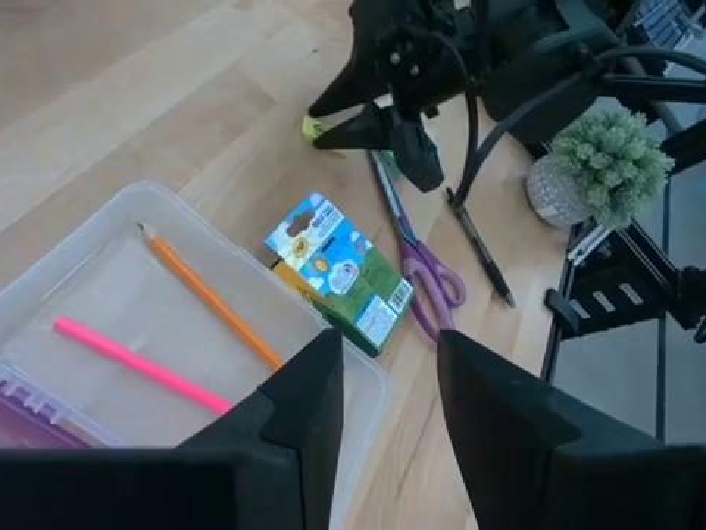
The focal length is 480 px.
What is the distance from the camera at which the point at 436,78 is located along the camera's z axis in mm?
347

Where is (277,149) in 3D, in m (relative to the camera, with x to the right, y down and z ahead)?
(-0.063, -0.096, 0.396)

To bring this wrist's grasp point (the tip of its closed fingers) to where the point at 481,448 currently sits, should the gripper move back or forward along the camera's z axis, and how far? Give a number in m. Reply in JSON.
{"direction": "back", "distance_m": 0.029}

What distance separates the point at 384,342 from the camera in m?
0.348

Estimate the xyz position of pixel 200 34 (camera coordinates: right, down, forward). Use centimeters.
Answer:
(-12.6, -19.1, 39.3)

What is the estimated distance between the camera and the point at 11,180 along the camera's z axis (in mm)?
272

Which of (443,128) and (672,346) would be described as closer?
(443,128)

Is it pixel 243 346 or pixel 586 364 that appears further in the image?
pixel 586 364

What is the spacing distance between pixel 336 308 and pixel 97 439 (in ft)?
0.541

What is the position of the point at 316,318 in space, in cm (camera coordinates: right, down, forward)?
(-2.4, 3.6, 31.6)

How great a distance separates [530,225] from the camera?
1.915 feet

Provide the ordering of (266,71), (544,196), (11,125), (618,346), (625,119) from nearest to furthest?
1. (11,125)
2. (266,71)
3. (625,119)
4. (544,196)
5. (618,346)

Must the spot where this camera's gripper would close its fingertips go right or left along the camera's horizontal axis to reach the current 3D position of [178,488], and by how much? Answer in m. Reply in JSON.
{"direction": "left", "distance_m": 0.023}

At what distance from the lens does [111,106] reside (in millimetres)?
324

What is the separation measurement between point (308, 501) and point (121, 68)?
36.1 cm

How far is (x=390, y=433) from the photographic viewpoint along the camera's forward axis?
1.179 ft

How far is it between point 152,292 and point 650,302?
2.364 ft

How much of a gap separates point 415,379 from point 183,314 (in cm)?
19.4

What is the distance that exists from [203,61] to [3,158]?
17.3cm

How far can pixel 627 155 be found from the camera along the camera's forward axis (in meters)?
0.512

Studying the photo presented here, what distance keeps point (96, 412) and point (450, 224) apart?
36.0 cm

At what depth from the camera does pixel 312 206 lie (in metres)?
0.361

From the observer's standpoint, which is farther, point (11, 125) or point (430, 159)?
point (430, 159)

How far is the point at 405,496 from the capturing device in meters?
0.346

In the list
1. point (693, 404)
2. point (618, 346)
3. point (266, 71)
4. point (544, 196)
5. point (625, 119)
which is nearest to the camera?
point (266, 71)

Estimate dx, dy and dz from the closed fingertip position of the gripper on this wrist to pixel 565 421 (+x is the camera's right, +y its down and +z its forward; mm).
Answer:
(20, 1, -45)

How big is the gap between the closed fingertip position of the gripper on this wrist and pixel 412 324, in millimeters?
306
